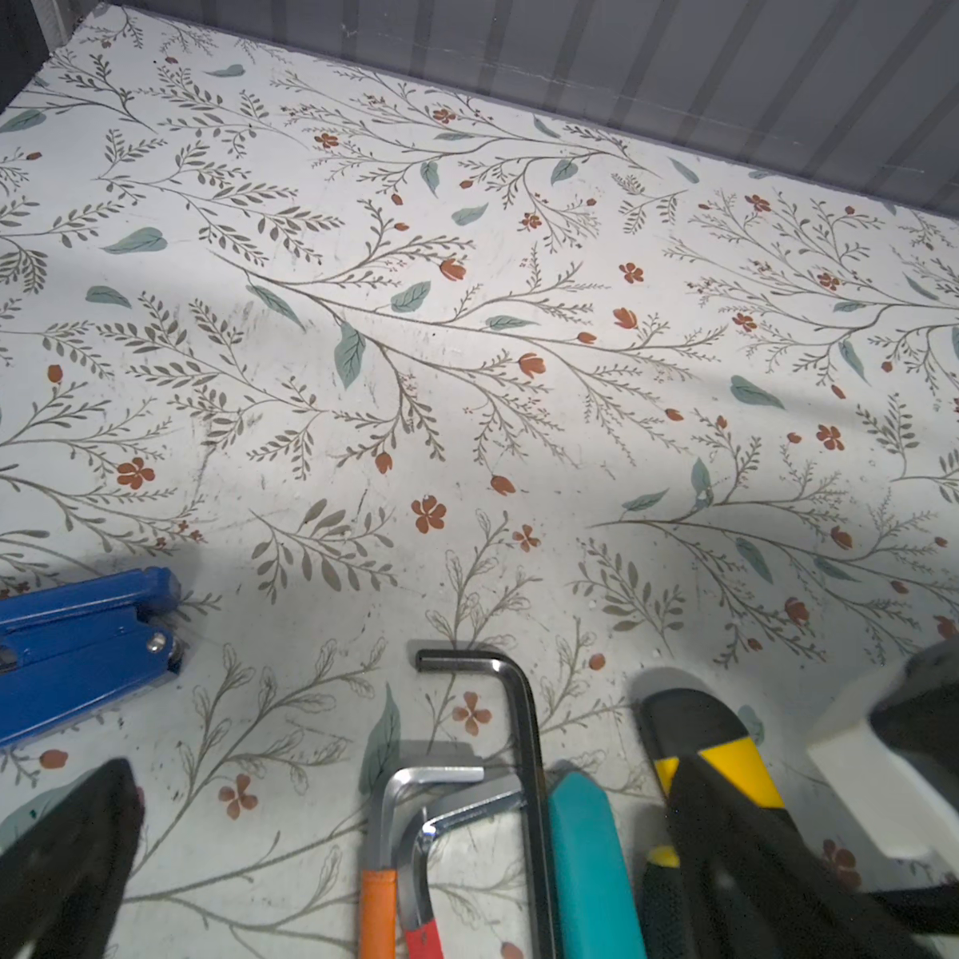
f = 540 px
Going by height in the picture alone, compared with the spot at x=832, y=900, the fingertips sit higher.
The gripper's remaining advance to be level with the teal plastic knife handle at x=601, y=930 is 3.2 centimetres.
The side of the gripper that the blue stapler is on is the left.
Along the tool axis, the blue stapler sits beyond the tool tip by 7.3 centimetres.
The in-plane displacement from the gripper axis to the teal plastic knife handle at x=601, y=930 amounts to 6.5 centimetres to the right and 11.1 centimetres down.
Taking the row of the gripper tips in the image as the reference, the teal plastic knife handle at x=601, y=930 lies below it.
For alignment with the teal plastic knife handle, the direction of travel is right.
